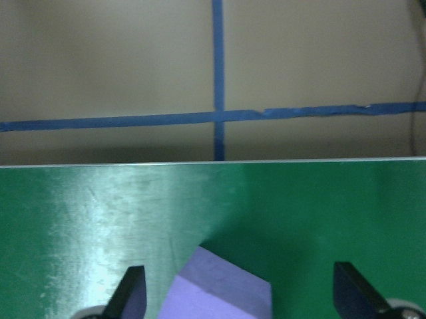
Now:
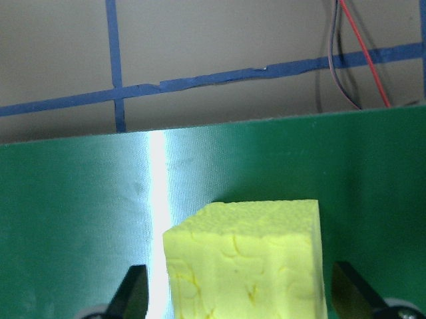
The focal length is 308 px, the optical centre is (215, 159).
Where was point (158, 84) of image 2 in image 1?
[262, 111]
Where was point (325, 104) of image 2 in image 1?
[419, 141]
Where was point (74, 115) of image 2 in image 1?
[167, 133]
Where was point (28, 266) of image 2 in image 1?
hidden
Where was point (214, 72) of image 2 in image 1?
[320, 105]
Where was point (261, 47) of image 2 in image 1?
[365, 88]
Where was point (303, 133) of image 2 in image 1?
out of view
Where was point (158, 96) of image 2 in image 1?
[261, 122]
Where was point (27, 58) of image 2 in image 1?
[115, 72]
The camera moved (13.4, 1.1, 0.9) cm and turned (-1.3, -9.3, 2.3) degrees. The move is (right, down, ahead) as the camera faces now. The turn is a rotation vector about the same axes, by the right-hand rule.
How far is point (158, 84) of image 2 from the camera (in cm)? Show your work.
In image 1: (262, 111)
Lens distortion: small
With the camera's turn undone = (262, 111) rotated by (1.3, 9.3, -2.3) degrees = (313, 99)
Parallax in x = 313 - 158 = 155 px
Pixels from centre = 313 - 215 = 98 px
Depth = (focal length * move right - pixels from centre * move ahead) / parallax = (308 * 13.4 - 98 * 0.9) / 155 = (4127.2 - 88.2) / 155 = 4039 / 155 = 26.1 cm
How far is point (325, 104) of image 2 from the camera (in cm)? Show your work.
In image 1: (419, 141)
Lens distortion: small
With the camera's turn undone = (419, 141) rotated by (1.3, 9.3, -2.3) degrees = (500, 121)
Parallax in x = 500 - 325 = 175 px
Pixels from centre = 500 - 215 = 285 px
Depth = (focal length * move right - pixels from centre * move ahead) / parallax = (308 * 13.4 - 285 * 0.9) / 175 = (4127.2 - 256.5) / 175 = 3870.7 / 175 = 22.1 cm
